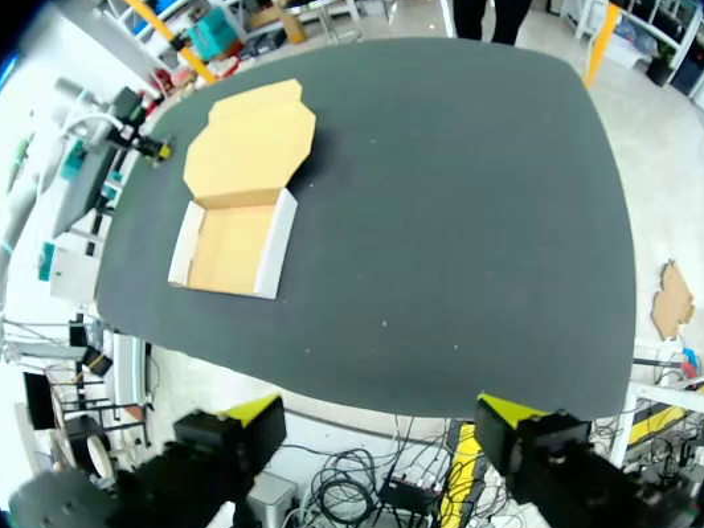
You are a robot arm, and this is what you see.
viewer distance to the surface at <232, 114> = 39 cm.
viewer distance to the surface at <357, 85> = 44 cm.
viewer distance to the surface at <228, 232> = 42 cm.
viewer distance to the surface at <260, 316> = 36 cm.
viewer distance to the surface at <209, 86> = 63 cm.
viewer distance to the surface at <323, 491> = 81 cm.
